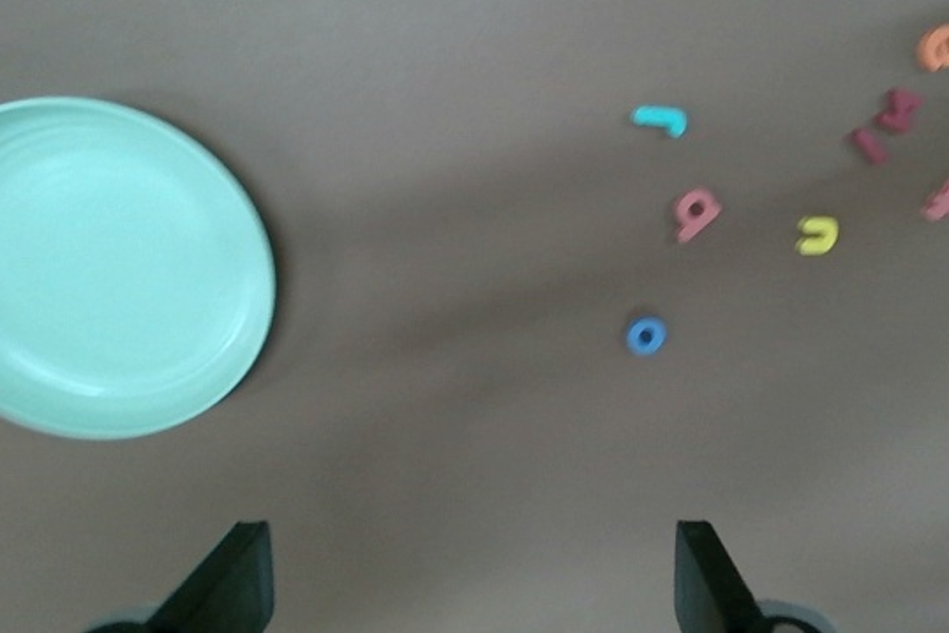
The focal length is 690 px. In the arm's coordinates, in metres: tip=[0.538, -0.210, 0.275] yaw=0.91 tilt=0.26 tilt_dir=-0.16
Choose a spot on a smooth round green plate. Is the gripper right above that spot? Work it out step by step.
Smooth round green plate: at (112, 265)
Spot straight below the gripper: (443, 238)
Error right in the picture ≈ -0.196 m
Error up in the picture ≈ -0.005 m
Picture right, in the arm's axes = (cos(yaw), sin(yaw)) = (cos(0.91), sin(0.91)) = (0.614, 0.790)
Picture up, in the arm's axes = (-sin(yaw), cos(yaw)) = (-0.790, 0.614)
Move = error right × picture right + error up × picture up = -0.196 × (0.614, 0.790) + (-0.005) × (-0.790, 0.614) = (-0.116, -0.158) m
Target = tip + move = (0.538, -0.210) + (-0.116, -0.158) = (0.422, -0.368) m
Distance to move = √((-0.116)² + (-0.158)²) = 0.196 m
Lined up (within 0.02 m)? 0.196 ≥ 0.02, so no
